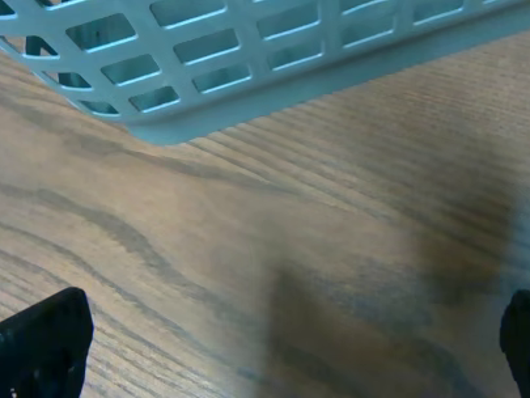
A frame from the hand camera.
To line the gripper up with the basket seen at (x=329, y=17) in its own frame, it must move 5 cm up.
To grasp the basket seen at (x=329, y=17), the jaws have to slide right.
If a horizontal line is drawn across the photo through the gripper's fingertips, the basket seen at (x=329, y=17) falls above it.
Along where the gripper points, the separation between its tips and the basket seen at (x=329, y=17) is 12 cm.
